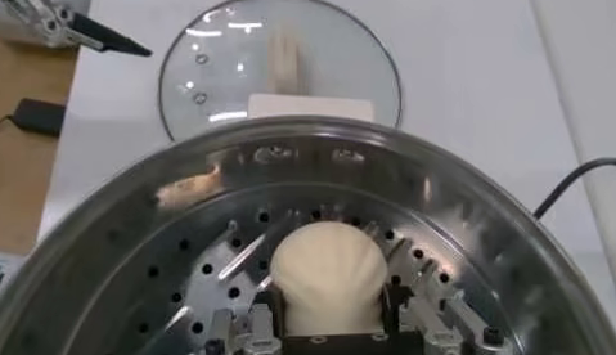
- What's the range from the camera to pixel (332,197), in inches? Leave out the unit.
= 11.1
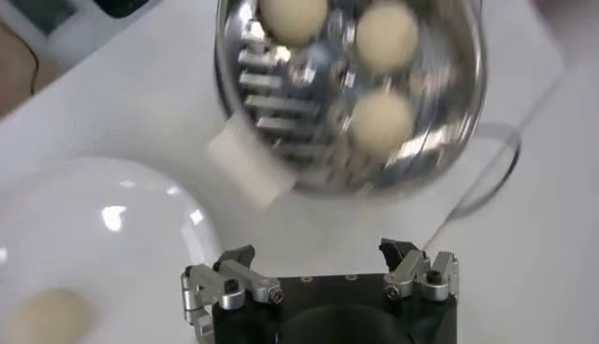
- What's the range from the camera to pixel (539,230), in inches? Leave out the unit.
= 26.2
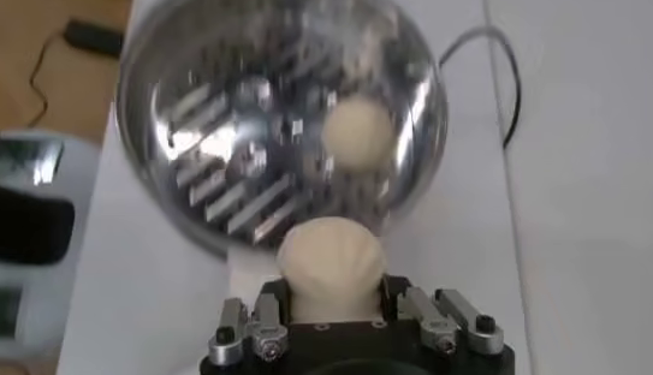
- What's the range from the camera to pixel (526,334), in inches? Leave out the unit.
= 21.6
